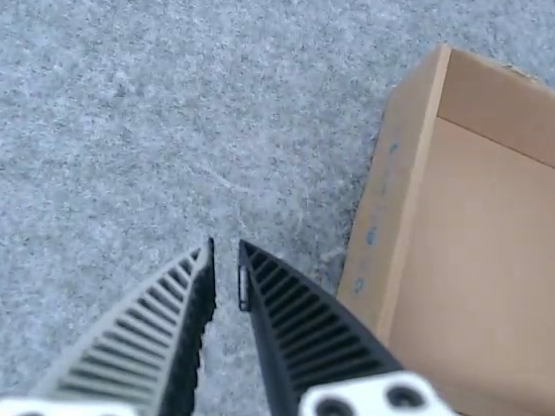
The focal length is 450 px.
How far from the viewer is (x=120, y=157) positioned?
225 millimetres

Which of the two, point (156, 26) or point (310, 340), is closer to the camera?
point (310, 340)

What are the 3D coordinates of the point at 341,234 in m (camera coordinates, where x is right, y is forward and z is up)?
(0.034, 0.242, -0.014)

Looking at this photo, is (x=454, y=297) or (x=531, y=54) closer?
(x=454, y=297)

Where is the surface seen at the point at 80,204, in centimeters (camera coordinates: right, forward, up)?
(-9.3, 21.3, 0.2)

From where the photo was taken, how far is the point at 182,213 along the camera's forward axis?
223 millimetres

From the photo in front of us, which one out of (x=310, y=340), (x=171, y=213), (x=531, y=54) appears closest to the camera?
(x=310, y=340)

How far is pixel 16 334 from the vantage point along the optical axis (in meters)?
0.191

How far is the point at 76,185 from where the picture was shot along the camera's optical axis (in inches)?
8.50

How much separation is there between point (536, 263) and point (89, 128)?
254 millimetres

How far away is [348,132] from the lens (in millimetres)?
260

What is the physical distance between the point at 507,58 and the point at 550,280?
15.2 cm

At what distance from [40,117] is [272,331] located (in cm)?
18.2

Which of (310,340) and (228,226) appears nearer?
(310,340)

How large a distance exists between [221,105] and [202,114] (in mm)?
12

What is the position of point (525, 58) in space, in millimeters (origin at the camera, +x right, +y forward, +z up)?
(171, 317, 104)

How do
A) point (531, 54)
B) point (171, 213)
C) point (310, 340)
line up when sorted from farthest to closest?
point (531, 54) > point (171, 213) > point (310, 340)

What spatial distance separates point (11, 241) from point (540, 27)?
365 mm

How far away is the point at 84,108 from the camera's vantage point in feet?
0.748

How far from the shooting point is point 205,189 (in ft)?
0.755

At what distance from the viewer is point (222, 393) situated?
0.205 m

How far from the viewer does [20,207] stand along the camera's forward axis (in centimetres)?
20.7
